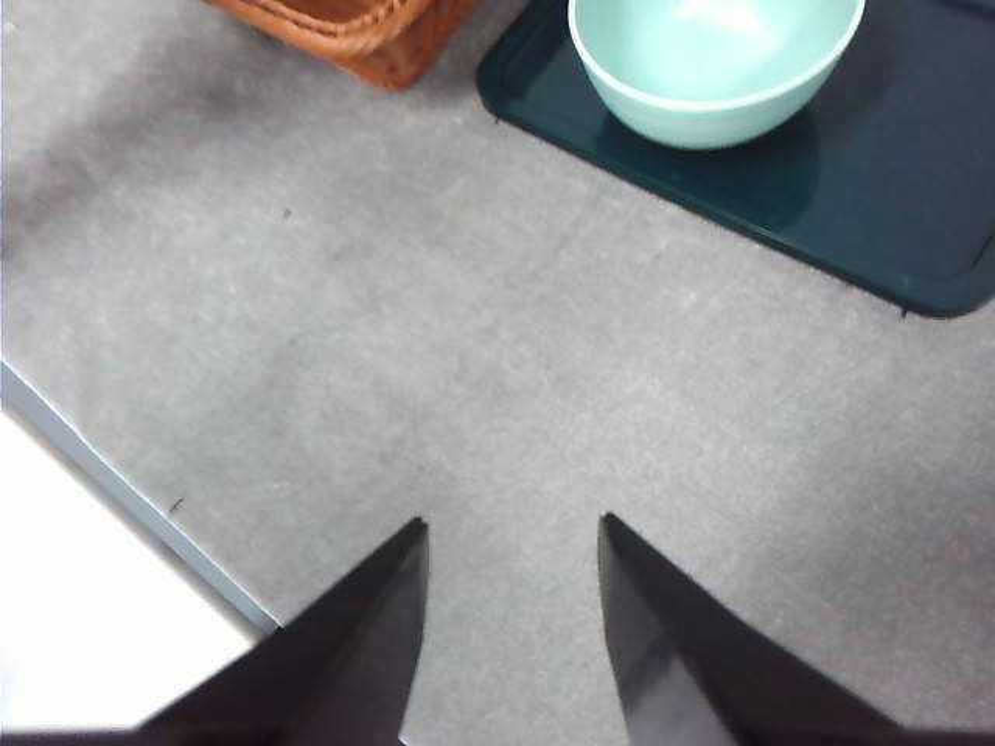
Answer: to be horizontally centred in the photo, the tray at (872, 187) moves left.
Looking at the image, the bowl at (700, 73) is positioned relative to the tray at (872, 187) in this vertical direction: up.
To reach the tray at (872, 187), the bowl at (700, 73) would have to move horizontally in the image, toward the right.
